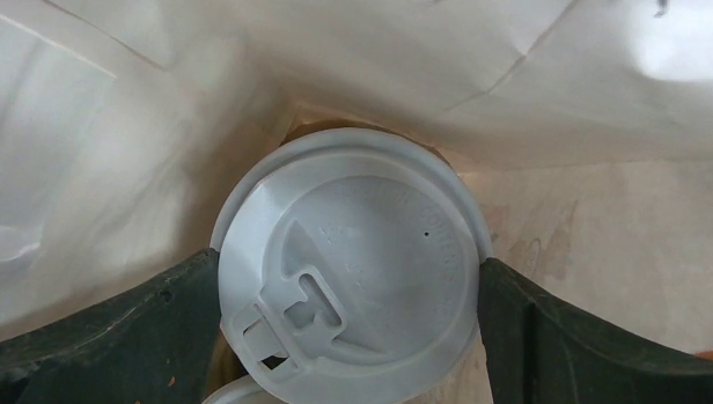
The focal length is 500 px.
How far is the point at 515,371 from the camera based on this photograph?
0.11 meters

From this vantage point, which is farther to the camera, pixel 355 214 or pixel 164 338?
pixel 355 214

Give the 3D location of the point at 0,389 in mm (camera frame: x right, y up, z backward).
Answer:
(-44, -23, -61)

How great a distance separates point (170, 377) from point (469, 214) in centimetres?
8.6

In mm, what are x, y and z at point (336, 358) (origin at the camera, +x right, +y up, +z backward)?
(-6, -45, -144)

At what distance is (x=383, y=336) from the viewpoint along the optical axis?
0.14m

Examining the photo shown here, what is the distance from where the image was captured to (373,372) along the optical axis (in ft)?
0.47

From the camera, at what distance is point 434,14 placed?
7.3 centimetres

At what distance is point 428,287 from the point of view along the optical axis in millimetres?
141

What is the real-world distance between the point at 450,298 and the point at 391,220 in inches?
1.09

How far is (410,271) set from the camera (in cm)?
14.1

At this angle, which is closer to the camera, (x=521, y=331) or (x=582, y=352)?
(x=582, y=352)

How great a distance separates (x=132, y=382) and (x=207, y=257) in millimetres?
45

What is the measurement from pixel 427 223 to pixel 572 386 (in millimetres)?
68

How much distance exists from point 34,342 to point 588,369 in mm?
89

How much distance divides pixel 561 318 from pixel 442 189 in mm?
53

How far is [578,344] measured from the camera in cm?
7.9

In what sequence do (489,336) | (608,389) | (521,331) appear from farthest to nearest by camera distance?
(489,336)
(521,331)
(608,389)

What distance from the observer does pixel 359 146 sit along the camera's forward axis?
0.13 m

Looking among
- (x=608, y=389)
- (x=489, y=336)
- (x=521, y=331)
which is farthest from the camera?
(x=489, y=336)

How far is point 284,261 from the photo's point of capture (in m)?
0.14

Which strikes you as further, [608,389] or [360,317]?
[360,317]

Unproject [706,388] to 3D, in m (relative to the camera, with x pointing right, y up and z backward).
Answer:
(0.033, -0.018, -0.046)
